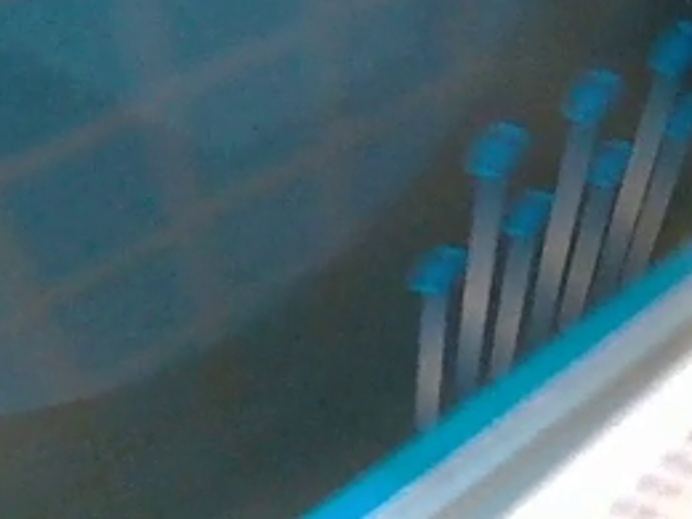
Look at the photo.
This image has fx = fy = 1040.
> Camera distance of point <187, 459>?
286 millimeters from the camera.
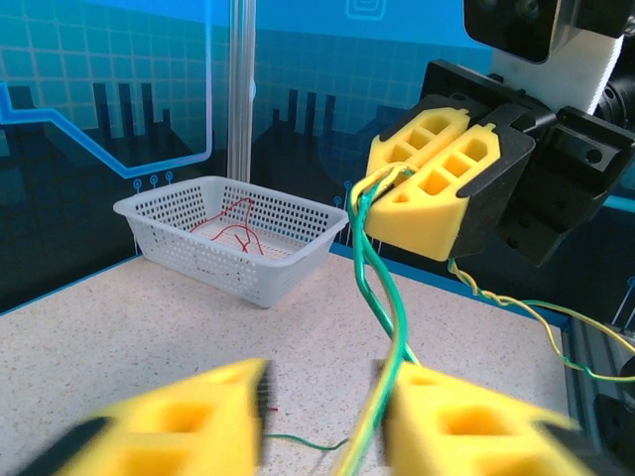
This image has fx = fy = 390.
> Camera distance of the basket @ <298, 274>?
623 millimeters from the camera.
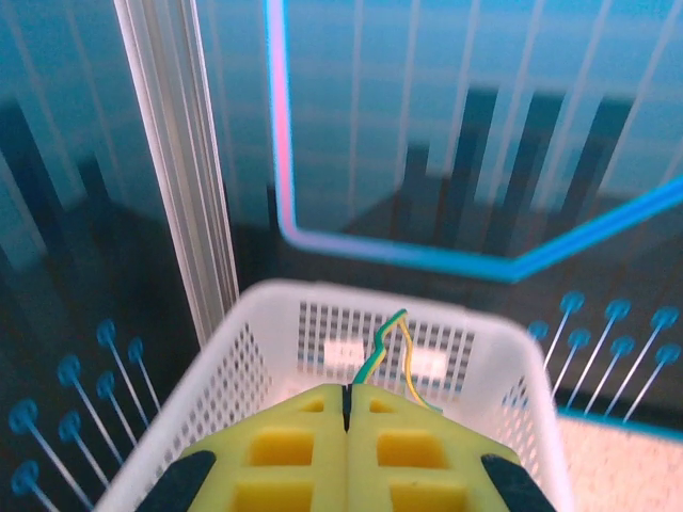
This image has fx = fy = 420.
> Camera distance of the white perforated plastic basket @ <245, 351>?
369 millimeters from the camera.
